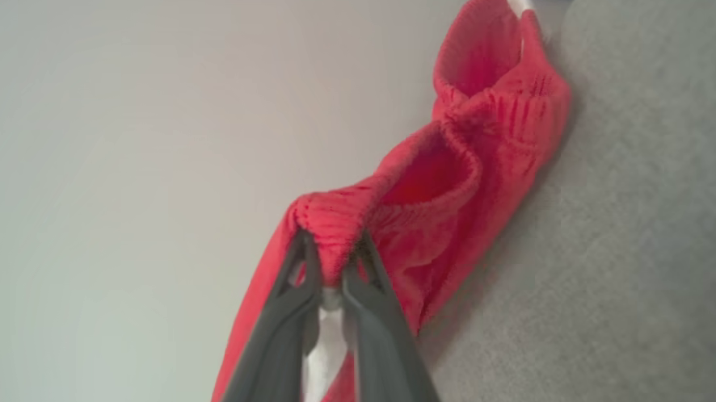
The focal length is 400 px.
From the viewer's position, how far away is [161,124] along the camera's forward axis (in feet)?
1.182

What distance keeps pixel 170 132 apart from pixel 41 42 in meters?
0.121

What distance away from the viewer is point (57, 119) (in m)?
0.327

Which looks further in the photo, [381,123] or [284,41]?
[381,123]

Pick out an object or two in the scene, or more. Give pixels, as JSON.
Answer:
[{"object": "grey woven tabletop", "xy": [701, 198]}]

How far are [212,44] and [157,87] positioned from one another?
63 mm

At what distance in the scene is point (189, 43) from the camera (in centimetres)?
31.6

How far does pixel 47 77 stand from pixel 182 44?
0.368 ft

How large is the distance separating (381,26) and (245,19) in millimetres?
117

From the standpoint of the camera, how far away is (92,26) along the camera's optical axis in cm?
28.6

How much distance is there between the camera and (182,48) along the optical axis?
31.6 cm

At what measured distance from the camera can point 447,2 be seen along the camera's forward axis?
352mm

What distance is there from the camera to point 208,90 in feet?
1.146

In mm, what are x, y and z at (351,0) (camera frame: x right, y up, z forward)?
(-6, 165, 328)

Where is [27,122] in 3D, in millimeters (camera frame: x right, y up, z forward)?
(-286, 69, 321)

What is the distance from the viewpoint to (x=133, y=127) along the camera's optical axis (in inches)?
13.94
